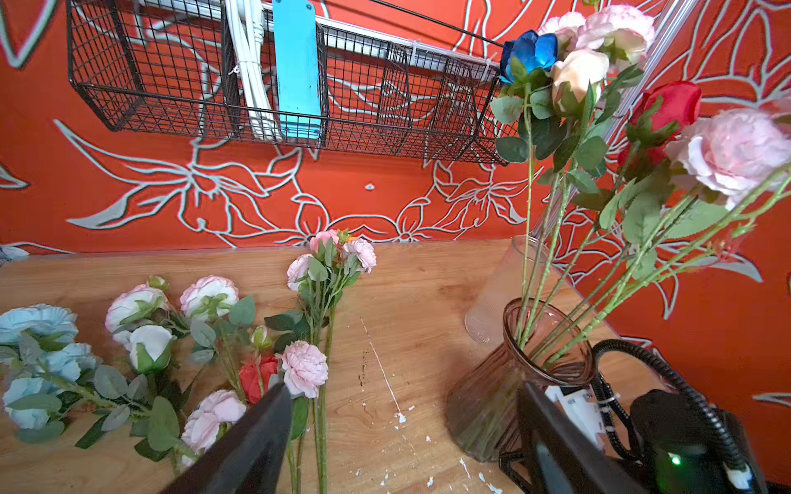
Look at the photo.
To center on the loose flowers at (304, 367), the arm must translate left.
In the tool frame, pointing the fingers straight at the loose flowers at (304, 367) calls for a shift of 12.2 centimeters to the left and 20.9 centimeters down.
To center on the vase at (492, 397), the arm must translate right.
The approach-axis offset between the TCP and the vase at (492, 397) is 16.1 centimeters.
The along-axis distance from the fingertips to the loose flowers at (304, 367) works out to 18.6 centimeters.
